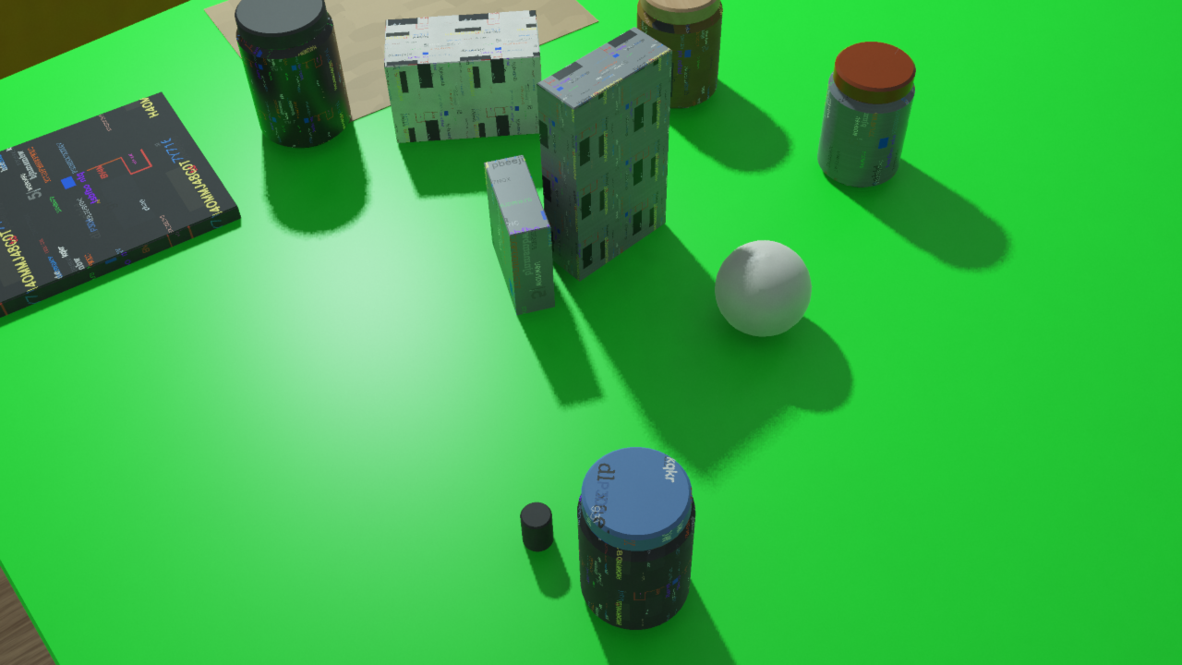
Measured side to side, is the ball larger than 10 cm? True or false?
=> false
Would the jar at (635, 538) go between two walls 2.6 cm apart? True or false?
=> false
How far away does the jar at (635, 538) sit from the point where this was shot? Roughly is fine.
=> about 69 cm
